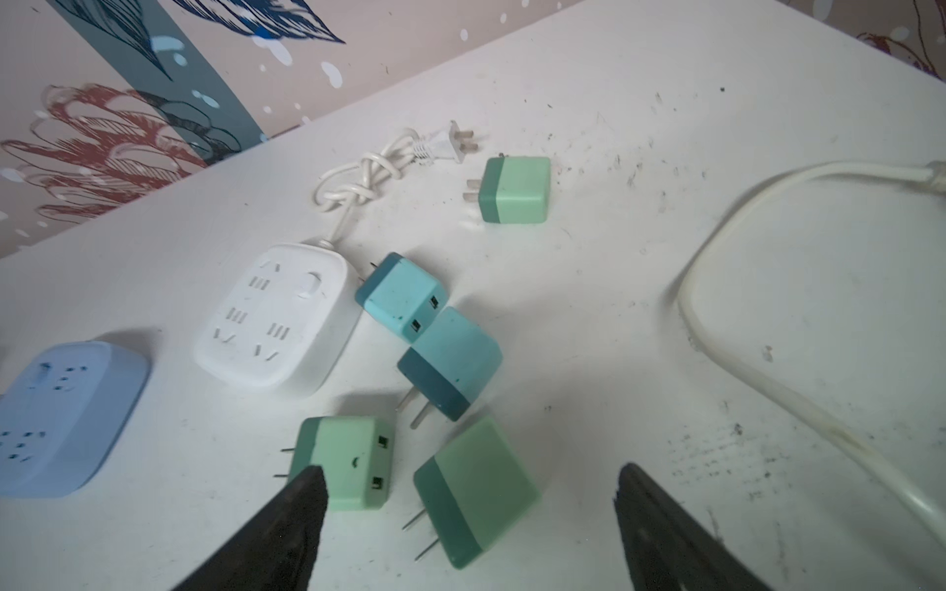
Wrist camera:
If this photo were printed across a two-page spread, which page would the white power strip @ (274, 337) be on, left or right? Answer: left
Where should a robot be, left or right of the white power strip, to push it away from the side edge of the picture it's nearest? Answer: left
